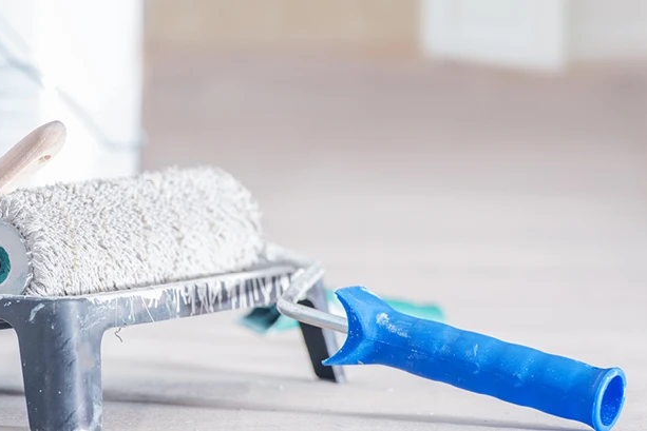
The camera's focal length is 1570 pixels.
grip width for the tray leg at [321, 338] = 22mm
the tray leg at [321, 338] estimated length = 69mm
the tray leg at [321, 338] camera range = 1150mm
estimated depth of the metal rod = 1002mm
